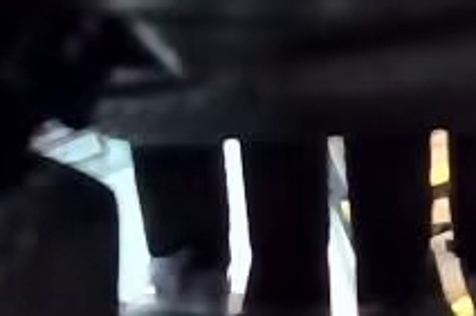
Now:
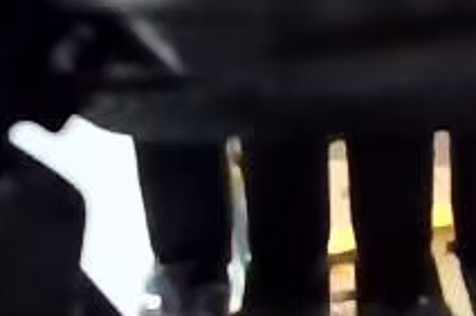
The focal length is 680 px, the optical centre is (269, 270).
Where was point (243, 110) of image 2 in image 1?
on the gripper
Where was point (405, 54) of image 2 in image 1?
on the gripper
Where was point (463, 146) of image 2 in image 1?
on the gripper
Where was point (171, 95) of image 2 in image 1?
on the gripper
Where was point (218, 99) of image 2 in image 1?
on the gripper
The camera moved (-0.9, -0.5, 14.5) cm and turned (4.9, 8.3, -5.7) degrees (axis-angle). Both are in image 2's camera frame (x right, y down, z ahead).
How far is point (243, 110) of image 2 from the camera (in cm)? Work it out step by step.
Match in image 1: it moves with the camera, so can't triangulate
Depth ≈ 6.8 cm
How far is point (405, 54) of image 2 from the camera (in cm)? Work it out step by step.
Match in image 1: it moves with the camera, so can't triangulate
Depth ≈ 5.8 cm
